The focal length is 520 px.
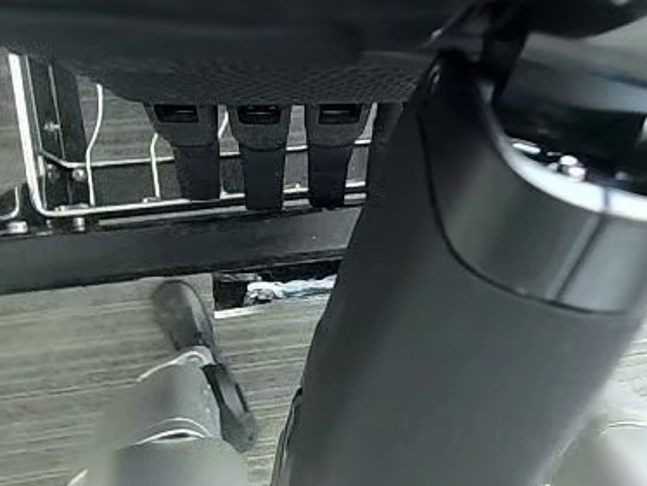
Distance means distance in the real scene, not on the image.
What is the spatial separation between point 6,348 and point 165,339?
210 millimetres

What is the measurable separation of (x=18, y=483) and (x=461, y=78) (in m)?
0.884

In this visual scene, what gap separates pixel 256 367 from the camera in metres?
0.775

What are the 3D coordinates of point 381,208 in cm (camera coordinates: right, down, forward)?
(0.7, -0.5, 6.8)

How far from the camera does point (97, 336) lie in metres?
0.728

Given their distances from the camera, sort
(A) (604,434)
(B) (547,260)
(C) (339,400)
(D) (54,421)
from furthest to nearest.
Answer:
(D) (54,421)
(A) (604,434)
(C) (339,400)
(B) (547,260)

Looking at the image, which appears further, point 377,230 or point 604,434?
point 604,434

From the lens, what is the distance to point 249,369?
0.774m

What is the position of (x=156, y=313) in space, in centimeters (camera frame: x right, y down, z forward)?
(-23.6, 9.9, 73.9)

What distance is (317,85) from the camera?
9.6 centimetres

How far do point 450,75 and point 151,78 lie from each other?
5.3cm

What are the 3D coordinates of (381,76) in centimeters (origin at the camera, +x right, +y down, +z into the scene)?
(1.0, -3.0, 9.3)

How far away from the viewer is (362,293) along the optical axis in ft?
0.232

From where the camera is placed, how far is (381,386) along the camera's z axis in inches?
2.77

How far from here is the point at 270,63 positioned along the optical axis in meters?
0.063

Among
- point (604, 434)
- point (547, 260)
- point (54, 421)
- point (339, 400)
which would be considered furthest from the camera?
point (54, 421)

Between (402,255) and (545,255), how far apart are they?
0.63 inches

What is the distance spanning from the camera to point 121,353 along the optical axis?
738mm

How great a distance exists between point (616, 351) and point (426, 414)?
23 millimetres

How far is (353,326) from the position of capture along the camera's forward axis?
7.2cm

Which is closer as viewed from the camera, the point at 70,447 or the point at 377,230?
the point at 377,230
